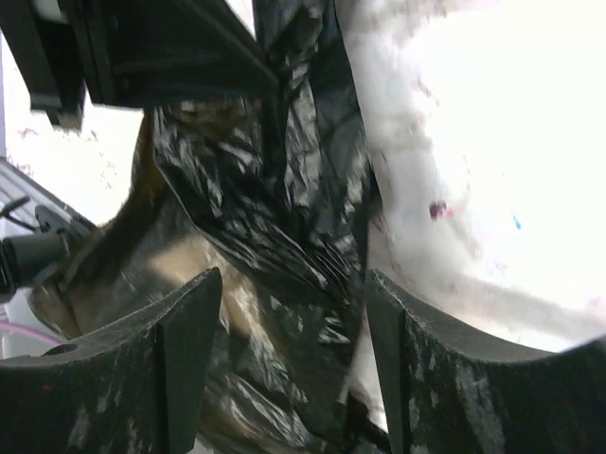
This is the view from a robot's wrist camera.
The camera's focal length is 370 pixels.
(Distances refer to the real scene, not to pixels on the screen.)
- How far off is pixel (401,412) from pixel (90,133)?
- roughly 42.9 cm
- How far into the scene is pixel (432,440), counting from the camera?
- roughly 7.3 cm
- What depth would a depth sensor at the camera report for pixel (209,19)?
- roughly 14.6 cm
